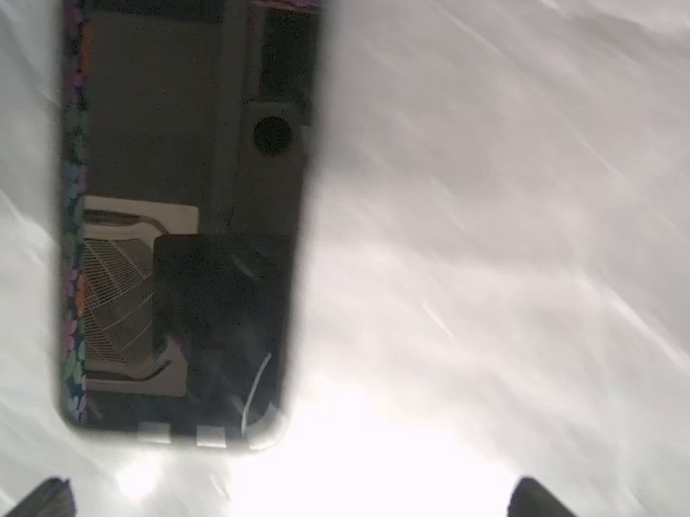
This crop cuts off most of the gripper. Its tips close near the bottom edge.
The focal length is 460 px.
[INFO] forward distance from the fingertips along the tool axis to the phone: 8.0 cm
[INFO] left/right shift for the phone: left: 3.1 cm
